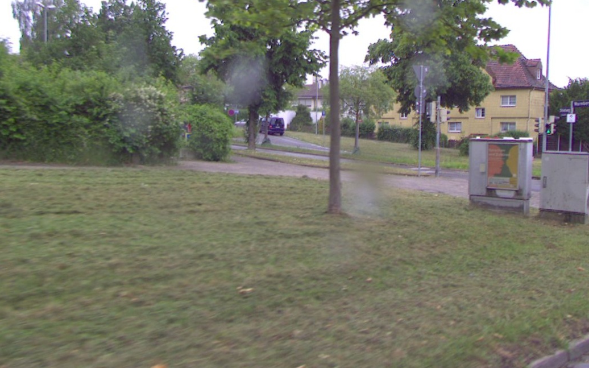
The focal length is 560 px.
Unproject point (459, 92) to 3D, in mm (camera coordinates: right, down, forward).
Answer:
(14190, -7592, 48478)

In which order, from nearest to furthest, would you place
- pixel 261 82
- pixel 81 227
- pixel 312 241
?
pixel 81 227 → pixel 312 241 → pixel 261 82

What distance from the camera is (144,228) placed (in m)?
6.61

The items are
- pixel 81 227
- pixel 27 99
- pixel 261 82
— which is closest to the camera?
pixel 81 227

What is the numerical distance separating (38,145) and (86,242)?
1010cm

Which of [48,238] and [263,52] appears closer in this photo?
[48,238]

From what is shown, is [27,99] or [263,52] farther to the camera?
[263,52]

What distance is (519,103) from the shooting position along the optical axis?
56.2 metres

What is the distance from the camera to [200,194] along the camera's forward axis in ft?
32.1

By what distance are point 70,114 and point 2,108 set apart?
190 cm

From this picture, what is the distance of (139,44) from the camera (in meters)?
31.6

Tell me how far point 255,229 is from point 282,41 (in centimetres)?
2015

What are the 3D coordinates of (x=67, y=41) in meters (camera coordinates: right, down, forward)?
(-14.07, -8.54, 34.60)

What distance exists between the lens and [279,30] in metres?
7.41

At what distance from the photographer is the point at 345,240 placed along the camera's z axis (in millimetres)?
7033

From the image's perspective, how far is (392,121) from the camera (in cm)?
6738

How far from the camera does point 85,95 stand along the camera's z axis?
15700 mm

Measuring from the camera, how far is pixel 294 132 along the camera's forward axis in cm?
6327

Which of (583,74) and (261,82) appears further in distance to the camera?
(583,74)

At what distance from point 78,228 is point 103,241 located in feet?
1.62

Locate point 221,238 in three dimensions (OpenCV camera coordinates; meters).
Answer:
(-0.84, 0.60, 6.57)

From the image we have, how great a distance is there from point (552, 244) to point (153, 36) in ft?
91.6

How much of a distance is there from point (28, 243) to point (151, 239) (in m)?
1.23
